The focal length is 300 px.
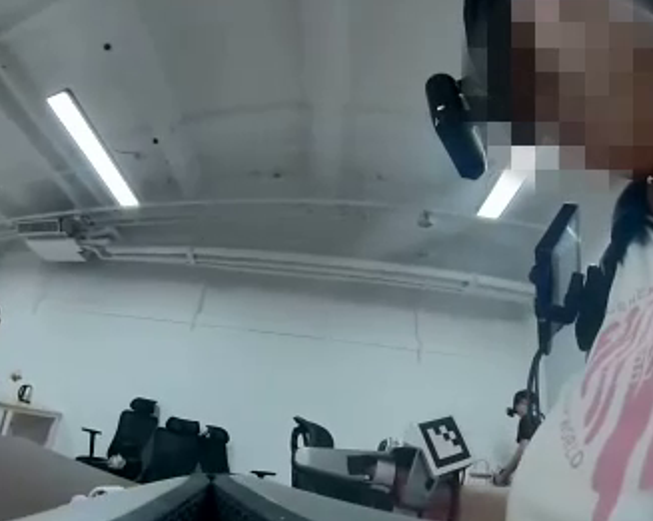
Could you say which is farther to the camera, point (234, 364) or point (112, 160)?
point (234, 364)

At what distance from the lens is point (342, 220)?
4.00 meters

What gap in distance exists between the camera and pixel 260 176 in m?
3.53

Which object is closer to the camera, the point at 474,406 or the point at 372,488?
the point at 372,488

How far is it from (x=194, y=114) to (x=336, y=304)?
2.52m

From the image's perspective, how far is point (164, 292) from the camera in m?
3.39

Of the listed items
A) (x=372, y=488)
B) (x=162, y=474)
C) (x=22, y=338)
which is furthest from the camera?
(x=22, y=338)

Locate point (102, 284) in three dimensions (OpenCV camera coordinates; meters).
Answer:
(-3.010, 0.208, 3.361)

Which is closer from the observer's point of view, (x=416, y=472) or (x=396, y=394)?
(x=416, y=472)

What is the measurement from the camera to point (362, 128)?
3.09 m

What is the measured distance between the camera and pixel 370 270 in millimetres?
3200

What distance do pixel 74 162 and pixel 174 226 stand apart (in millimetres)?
1528

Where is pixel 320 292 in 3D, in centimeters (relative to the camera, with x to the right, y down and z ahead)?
(-6.2, 36.7, 361.3)

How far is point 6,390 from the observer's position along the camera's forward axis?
222.9 centimetres

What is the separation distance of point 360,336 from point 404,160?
1.92 metres

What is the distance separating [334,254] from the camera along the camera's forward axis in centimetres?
406.5

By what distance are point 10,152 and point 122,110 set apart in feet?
5.64

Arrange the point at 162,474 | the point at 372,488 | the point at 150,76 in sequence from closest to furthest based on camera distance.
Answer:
1. the point at 372,488
2. the point at 162,474
3. the point at 150,76

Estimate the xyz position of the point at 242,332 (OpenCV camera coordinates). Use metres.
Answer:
(-0.907, 0.793, 3.221)

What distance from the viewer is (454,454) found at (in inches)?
11.63

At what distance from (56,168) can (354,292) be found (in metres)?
3.80

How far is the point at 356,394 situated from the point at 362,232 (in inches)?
78.01

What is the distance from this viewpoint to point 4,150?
2.31 meters
